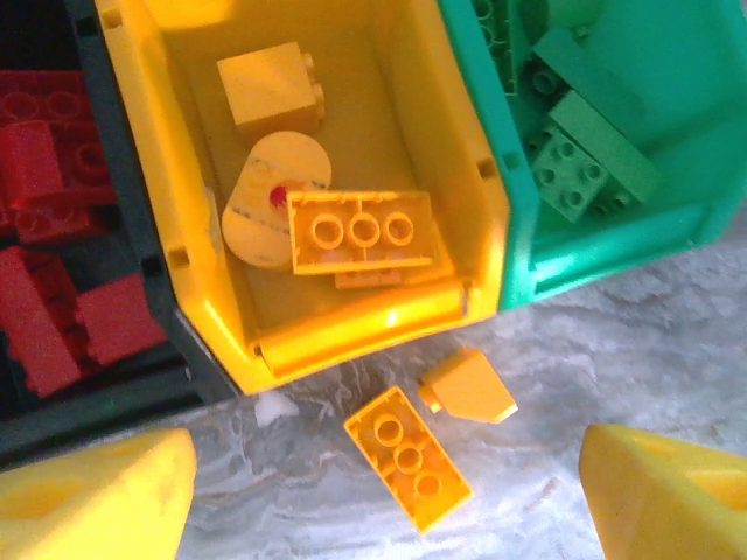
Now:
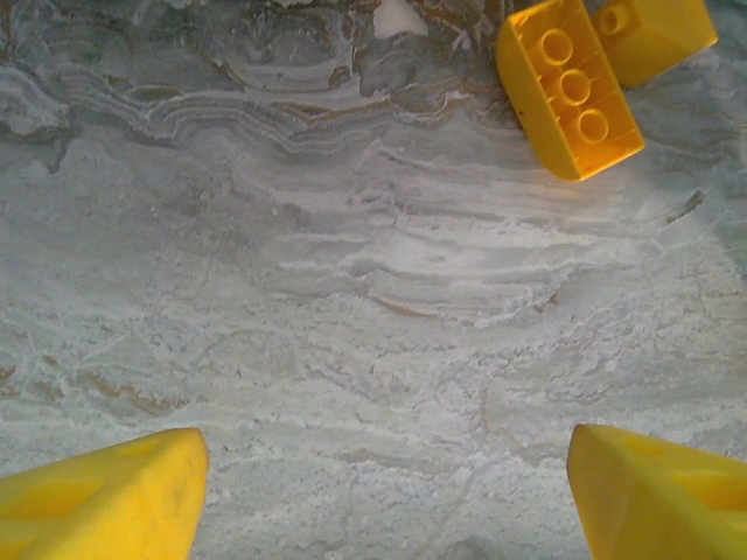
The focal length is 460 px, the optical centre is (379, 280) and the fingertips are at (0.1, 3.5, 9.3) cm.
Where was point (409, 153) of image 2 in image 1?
[297, 509]
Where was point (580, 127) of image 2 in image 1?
[417, 489]
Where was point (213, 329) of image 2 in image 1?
out of view
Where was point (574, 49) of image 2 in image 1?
[404, 430]
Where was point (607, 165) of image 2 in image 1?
[446, 512]
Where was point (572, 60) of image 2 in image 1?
[403, 438]
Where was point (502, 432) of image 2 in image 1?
out of view
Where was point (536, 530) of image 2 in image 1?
out of view
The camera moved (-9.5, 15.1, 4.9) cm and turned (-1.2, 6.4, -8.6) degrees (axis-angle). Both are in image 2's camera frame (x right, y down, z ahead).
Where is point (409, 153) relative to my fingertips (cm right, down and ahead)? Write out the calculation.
Same point in image 1: (297, 509)
Lens distortion: small
Corrected for the turn = (297, 509) rotated by (1.2, -6.4, 8.6) degrees = (210, 485)
Parallax in y = 485 - 153 = 332 px
Pixels from centre = 485 - 280 = 205 px
Depth = (focal length * move down - pixels from centre * move ahead) / parallax = (460 * 15.1 - 205 * 4.9) / 332 = (6946 - 1004.5) / 332 = 5941.5 / 332 = 17.9 cm
Right of the camera = (x - centre x) * depth / focal length = (409 - 379) * 17.9 / 460 = 1.2 cm
Down from the camera = (y - centre y) * depth / focal length = (153 - 280) * 17.9 / 460 = -4.9 cm
From the fingertips = (right, down, depth) - fingertips = (1.2, -4.9, 17.9) - (0.1, 3.5, 9.3) = (1.1, -8.4, 8.6) cm
Between the fingers? no
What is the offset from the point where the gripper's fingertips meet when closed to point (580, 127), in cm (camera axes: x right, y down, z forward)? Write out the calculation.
Same point in image 1: (417, 489)
Lens distortion: small
Corrected for the turn = (417, 489) rotated by (1.2, -6.4, 8.6) degrees = (335, 477)
Parallax in y = 477 - 127 = 350 px
Pixels from centre = 477 - 280 = 197 px
Depth = (focal length * move down - pixels from centre * move ahead) / parallax = (460 * 15.1 - 197 * 4.9) / 350 = (6946 - 965.3) / 350 = 5980.7 / 350 = 17.1 cm
Right of the camera ≈ 7.6 cm
Down from the camera ≈ -5.8 cm
From the fingertips = (right, down, depth) - fingertips = (7.6, -5.8, 17.1) - (0.1, 3.5, 9.3) = (7.5, -9.3, 7.8) cm
Between the fingers? no
